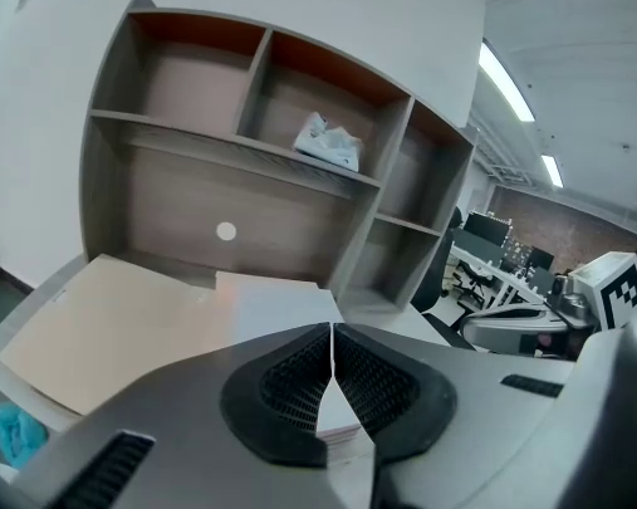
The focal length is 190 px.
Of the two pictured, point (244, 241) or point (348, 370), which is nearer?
point (348, 370)

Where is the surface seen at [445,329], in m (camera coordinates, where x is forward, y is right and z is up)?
(0.976, 0.743, -0.470)

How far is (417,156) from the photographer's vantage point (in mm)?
488

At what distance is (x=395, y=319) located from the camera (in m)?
0.53

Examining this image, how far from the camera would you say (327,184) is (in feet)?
1.50

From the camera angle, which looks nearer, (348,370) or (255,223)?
(348,370)

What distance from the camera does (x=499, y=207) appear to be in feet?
11.46

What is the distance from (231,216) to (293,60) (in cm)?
39.3

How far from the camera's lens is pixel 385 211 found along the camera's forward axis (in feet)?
1.80

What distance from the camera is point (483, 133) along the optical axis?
7.026ft

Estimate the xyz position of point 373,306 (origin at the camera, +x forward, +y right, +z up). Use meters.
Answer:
(0.570, 0.169, -0.162)

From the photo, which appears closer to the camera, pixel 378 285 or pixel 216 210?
pixel 216 210

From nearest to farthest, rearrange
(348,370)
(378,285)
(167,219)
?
(348,370) → (167,219) → (378,285)

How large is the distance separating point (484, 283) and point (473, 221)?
969 millimetres

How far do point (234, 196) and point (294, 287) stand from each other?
0.27 metres

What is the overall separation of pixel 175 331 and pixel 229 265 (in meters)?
0.25

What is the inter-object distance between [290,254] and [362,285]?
0.936 ft

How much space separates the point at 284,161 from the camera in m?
0.41

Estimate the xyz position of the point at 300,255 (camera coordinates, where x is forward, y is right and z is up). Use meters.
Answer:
(0.551, -0.051, -0.004)

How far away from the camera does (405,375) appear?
0.06 m

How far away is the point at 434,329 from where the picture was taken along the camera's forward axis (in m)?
0.53

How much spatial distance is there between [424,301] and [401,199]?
2.517 feet

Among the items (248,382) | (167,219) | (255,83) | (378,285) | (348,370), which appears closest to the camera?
(248,382)
